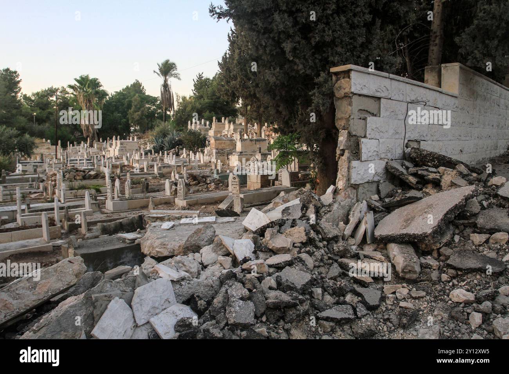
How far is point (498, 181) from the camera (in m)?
5.38
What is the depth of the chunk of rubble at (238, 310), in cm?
342.0
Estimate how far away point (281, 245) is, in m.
4.64
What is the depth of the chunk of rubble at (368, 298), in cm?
392.8
